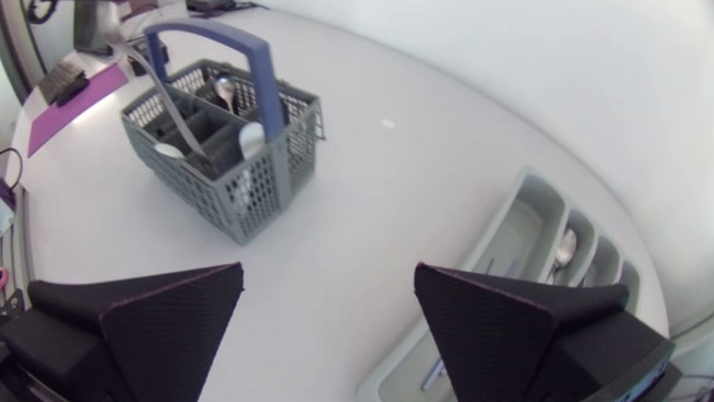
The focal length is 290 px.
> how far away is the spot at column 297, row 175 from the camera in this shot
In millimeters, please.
325 mm
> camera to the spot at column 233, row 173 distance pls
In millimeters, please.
218 mm
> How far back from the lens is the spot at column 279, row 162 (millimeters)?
265 mm
